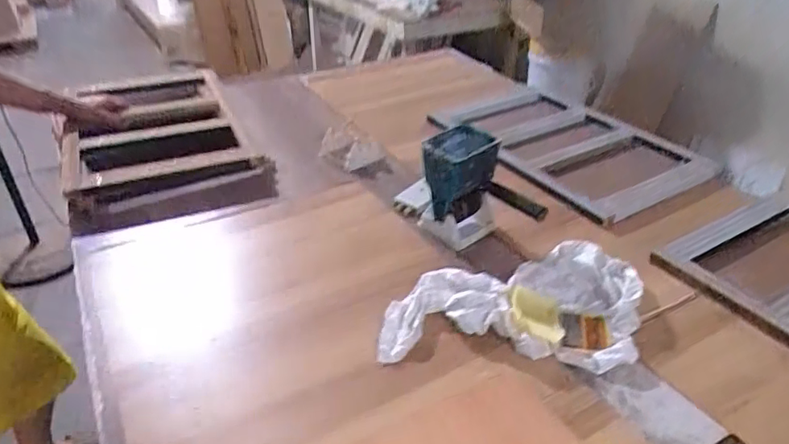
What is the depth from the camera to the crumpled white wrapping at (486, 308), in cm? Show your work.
Edge pixels: (386, 308), (640, 323)
Physical size parallel to the image plane ≈ 38.3 cm
Size in pixels = sqrt((640 - 386)^2 + (323 - 308)^2) = 254 px
Focal length ≈ 550 px
Distance = focal length * physical size / size in pixels = 550 * 38.3 / 254 = 82.9 cm
